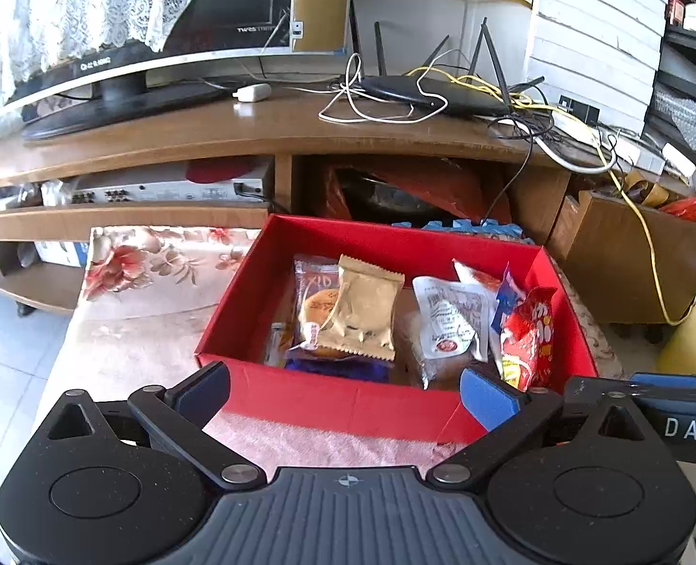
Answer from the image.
point (405, 267) or point (466, 30) in front: point (405, 267)
depth of point (548, 428): 0.078 meters
point (55, 430) range from camera: 0.064 meters
point (315, 148) vs point (223, 18) nearer: point (315, 148)
range point (55, 430) to point (466, 30): 0.862 meters
depth at point (185, 220): 0.394 meters
